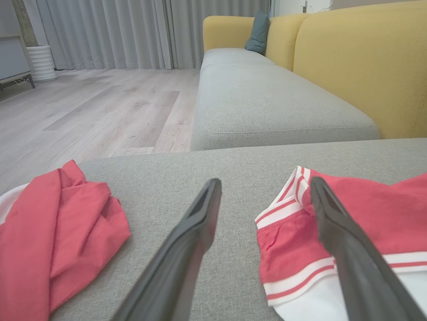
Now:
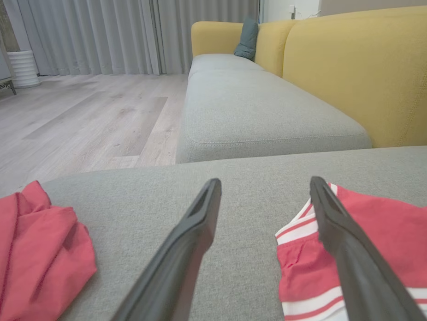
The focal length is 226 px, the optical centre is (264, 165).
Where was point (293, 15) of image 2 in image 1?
[304, 9]
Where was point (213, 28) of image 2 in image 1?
[225, 22]
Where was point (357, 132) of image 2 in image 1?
[366, 125]
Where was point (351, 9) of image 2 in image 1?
[363, 2]
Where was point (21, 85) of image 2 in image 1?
[40, 79]
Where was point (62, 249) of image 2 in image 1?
[101, 216]
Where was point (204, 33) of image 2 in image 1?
[215, 28]
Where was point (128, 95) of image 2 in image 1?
[141, 89]
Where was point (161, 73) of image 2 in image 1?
[173, 67]
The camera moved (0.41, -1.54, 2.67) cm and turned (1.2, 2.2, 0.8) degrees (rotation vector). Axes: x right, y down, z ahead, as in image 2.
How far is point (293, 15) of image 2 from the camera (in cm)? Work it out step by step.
Same point in image 1: (304, 9)
Lens distortion: small
Corrected for the turn = (304, 9) rotated by (-1.2, -2.2, -0.8) degrees = (293, 16)
Shift in y = 16 - 15 = 1 px, too small to triangulate
Estimated depth ~ 208.4 cm
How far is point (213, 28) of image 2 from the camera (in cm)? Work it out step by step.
Same point in image 1: (225, 22)
Lens distortion: small
Corrected for the turn = (225, 22) rotated by (-1.2, -2.2, -0.8) degrees = (215, 28)
Shift in x = 215 - 213 = 2 px, too small to triangulate
Estimated depth ~ 243.0 cm
